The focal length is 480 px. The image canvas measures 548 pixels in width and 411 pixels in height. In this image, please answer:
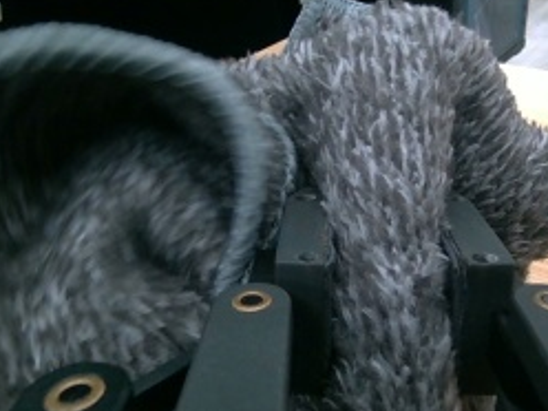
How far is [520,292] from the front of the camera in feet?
0.230

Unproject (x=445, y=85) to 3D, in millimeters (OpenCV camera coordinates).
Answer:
(34, -24, 91)

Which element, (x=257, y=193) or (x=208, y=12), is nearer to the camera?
(x=257, y=193)

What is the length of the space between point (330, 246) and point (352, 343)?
0.64 inches

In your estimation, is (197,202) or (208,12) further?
(208,12)

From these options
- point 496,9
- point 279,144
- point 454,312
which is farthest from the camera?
point 496,9

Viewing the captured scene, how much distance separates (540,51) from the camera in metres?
1.833

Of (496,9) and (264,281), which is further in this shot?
(496,9)

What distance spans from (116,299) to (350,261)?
0.164ft

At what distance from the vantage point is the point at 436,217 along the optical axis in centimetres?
8.2

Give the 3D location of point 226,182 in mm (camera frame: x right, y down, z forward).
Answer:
(-9, -5, 100)

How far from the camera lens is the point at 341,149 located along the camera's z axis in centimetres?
8.8

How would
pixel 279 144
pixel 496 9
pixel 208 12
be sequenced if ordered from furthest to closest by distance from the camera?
1. pixel 496 9
2. pixel 208 12
3. pixel 279 144

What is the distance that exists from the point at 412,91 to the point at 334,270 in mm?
36

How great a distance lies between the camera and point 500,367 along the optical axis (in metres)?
0.071

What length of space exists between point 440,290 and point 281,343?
0.030m

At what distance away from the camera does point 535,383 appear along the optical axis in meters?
0.059

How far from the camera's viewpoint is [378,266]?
77 mm

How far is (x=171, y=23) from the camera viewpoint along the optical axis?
3.937 feet

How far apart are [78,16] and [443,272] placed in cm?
115.3

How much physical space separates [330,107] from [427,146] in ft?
0.067

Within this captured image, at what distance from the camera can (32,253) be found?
4.19 inches

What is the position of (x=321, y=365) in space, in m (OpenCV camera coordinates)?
(0.008, 0.026, 0.077)
